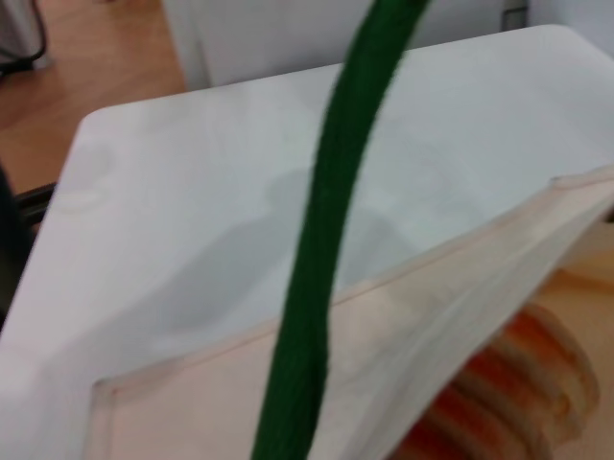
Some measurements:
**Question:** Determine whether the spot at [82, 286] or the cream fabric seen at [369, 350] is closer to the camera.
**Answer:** The cream fabric seen at [369, 350].

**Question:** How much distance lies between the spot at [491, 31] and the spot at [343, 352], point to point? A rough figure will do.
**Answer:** Approximately 548 millimetres.

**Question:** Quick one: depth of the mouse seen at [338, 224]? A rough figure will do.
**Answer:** I can't spot any mouse.

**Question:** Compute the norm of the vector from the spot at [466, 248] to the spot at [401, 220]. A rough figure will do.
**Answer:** Approximately 58 millimetres.

